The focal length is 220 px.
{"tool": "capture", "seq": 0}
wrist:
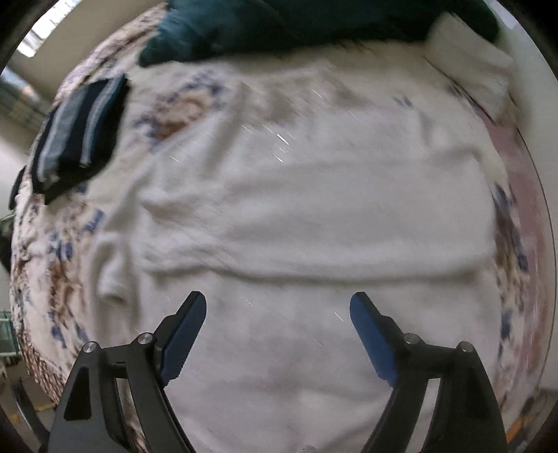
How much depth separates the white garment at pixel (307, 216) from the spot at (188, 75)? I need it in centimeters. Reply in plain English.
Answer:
6.8cm behind.
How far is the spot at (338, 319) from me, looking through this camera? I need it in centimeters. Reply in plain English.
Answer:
Approximately 20.1cm.
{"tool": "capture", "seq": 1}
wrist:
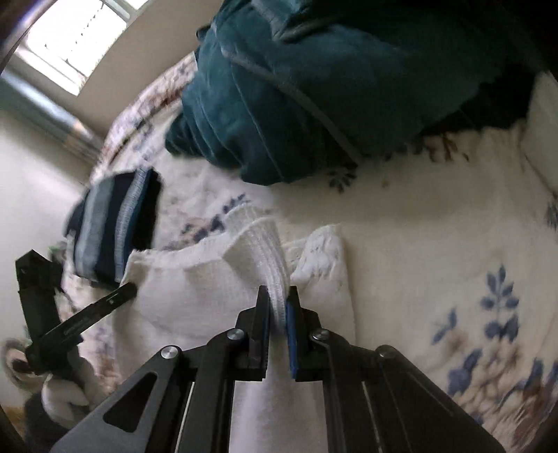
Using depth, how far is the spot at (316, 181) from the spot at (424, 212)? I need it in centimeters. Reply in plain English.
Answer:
~12.3cm
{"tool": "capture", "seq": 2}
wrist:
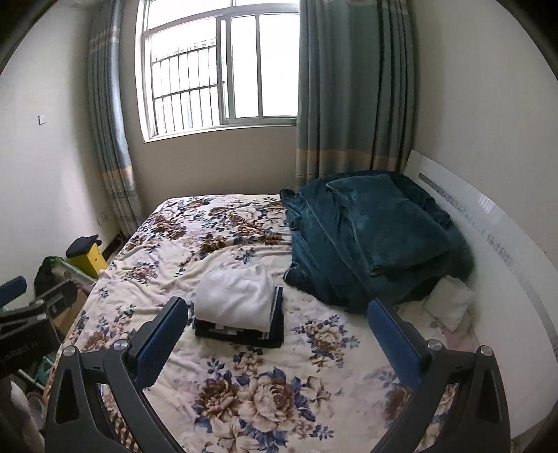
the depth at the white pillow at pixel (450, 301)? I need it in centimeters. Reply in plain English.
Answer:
I'd say 59.5cm.
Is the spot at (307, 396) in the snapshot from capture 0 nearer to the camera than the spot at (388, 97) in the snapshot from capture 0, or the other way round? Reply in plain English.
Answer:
It looks like the spot at (307, 396) in the snapshot from capture 0 is nearer.
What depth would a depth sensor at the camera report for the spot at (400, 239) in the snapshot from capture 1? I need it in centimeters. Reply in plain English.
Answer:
That's 17.9cm.
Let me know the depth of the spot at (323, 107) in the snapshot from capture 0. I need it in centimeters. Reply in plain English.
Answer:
Its depth is about 24.0cm.
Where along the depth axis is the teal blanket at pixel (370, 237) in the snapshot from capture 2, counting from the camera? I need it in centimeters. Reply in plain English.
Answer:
Somewhere near 73.9cm.
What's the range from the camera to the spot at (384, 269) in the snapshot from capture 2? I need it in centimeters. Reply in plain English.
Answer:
Close to 65.5cm.
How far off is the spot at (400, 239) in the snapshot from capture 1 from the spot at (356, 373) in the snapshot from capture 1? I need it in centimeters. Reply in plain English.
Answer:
The distance is about 15.8cm.
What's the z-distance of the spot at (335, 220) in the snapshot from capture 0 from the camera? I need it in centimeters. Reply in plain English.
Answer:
Depth: 20.9cm.
